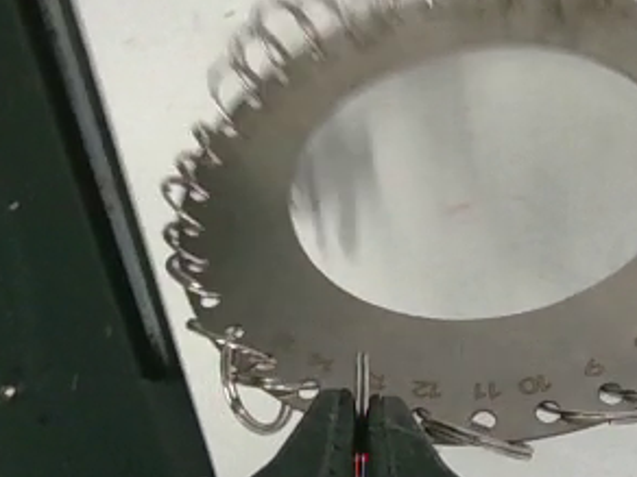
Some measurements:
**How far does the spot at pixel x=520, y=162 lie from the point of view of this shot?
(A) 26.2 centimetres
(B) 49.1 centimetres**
A

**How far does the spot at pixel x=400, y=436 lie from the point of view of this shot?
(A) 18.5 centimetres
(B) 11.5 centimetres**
B

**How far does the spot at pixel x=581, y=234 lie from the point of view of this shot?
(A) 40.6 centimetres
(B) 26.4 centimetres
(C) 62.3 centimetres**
B

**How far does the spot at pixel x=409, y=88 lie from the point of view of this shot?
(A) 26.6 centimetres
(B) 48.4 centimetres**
A

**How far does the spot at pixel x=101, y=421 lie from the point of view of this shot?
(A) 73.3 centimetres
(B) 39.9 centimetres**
B

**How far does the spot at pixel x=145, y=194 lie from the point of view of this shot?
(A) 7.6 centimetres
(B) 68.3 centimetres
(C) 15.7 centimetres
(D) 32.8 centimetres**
D

